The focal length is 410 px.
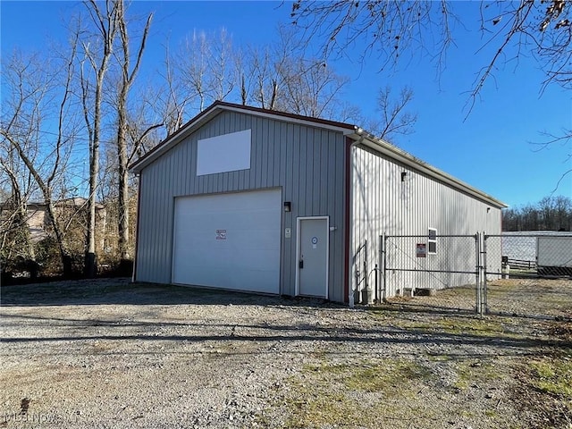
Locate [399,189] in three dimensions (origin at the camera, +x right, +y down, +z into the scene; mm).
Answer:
(3257, -728, 11711)

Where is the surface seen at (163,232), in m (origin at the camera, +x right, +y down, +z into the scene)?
(-4.13, 0.62, 13.77)

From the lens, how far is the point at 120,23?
792 inches

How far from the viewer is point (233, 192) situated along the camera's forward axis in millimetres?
12086

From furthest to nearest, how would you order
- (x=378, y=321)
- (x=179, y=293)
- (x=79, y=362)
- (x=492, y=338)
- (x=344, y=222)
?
(x=179, y=293) → (x=344, y=222) → (x=378, y=321) → (x=492, y=338) → (x=79, y=362)

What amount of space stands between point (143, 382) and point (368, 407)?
231 centimetres

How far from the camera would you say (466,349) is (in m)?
5.73

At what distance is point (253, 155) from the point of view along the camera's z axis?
38.1 ft

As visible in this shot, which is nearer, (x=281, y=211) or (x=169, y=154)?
(x=281, y=211)

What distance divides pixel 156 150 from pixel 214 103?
2963 mm

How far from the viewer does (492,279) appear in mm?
19188

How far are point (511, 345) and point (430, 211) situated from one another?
8008 millimetres

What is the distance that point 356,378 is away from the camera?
4.44m

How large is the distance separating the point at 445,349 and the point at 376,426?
9.29 ft

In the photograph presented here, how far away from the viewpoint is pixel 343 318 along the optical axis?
309 inches

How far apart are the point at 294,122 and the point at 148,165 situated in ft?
21.3

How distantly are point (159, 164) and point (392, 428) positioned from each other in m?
12.7

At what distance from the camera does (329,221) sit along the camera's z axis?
9.88 meters

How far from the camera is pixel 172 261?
44.1ft

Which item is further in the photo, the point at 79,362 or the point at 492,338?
the point at 492,338

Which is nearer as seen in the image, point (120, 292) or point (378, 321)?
point (378, 321)

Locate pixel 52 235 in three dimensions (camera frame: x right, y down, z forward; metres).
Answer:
(-9.99, 0.90, 17.52)

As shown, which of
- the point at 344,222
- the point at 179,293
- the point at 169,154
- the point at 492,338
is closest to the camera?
the point at 492,338
